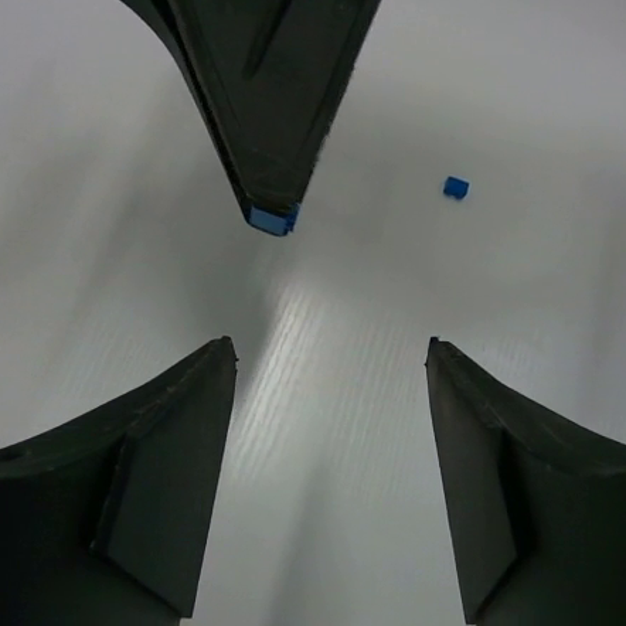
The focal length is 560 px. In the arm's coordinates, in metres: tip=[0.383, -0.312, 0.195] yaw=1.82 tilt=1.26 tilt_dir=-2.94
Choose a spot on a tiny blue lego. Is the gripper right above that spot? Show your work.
Tiny blue lego: at (453, 187)
Spot straight below the gripper: (290, 438)
Error right in the image ≈ 0.109 m
Error up in the image ≈ 0.172 m
Image right, in the arm's axes = (cos(yaw), sin(yaw)) = (cos(1.82), sin(1.82)) = (-0.247, 0.969)
Image up, in the arm's axes = (-sin(yaw), cos(yaw)) = (-0.969, -0.247)
Move = error right · image right + error up · image up = 0.109 · (-0.247, 0.969) + 0.172 · (-0.969, -0.247) = (-0.194, 0.063) m
Target = tip + move = (0.383, -0.312) + (-0.194, 0.063) = (0.189, -0.249) m
Length of the move = √((-0.194)² + 0.063²) = 0.204 m
Lined up (within 0.02 m)? 0.204 ≥ 0.02, so no
